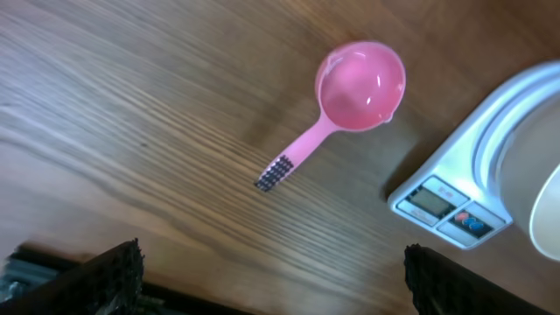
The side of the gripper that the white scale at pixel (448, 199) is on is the right.
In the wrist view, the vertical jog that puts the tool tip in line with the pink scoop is 24 mm up.
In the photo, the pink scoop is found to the right of the gripper.
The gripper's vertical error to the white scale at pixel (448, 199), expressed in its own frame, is 108 mm down.
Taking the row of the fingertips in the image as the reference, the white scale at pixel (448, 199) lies above it.
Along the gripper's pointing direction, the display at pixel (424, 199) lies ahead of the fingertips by 191 mm.
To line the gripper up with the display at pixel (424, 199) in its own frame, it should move 160 mm right and 107 mm down.
